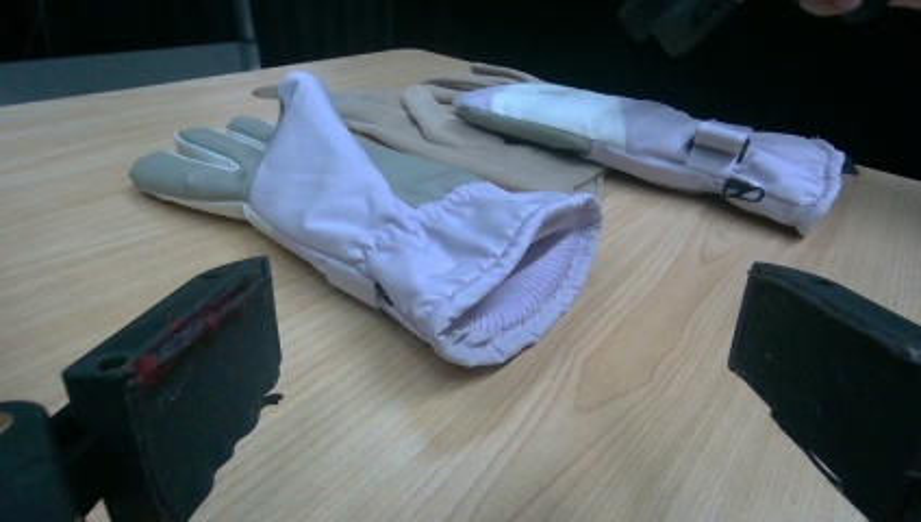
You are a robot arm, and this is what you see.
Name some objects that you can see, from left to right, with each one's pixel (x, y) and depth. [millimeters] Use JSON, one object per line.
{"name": "beige work glove", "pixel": [420, 120], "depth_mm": 347}
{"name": "lavender winter glove", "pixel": [478, 270], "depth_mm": 159}
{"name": "lavender winter glove", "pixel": [787, 179], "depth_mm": 261}

